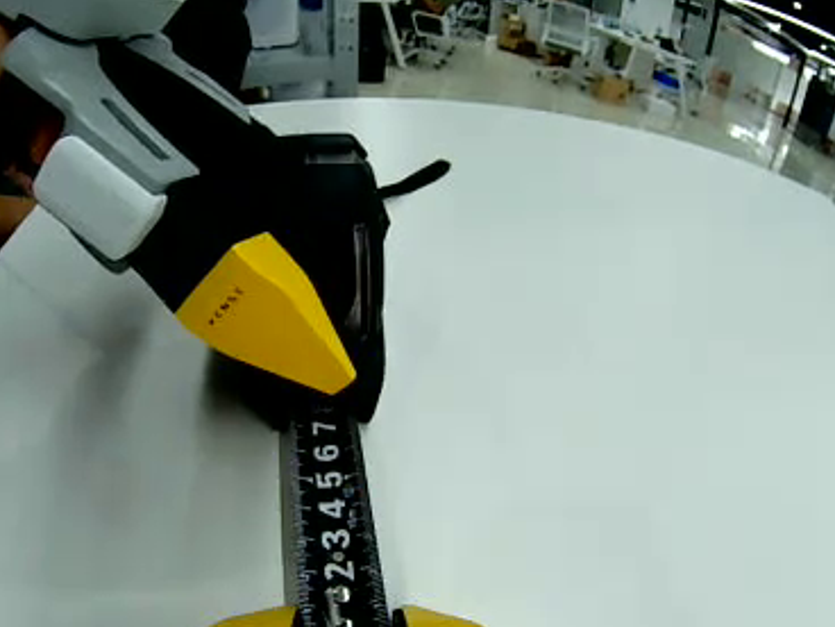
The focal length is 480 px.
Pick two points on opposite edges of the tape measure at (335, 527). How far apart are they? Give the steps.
Real size ≈ 2.2 cm
Endpoints: (292, 535), (372, 521)
Size in the image = √((372 - 292)² + (535 - 521)²) = 81 px
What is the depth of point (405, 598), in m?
0.132
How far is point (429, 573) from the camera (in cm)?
13.7
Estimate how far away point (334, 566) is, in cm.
11.7
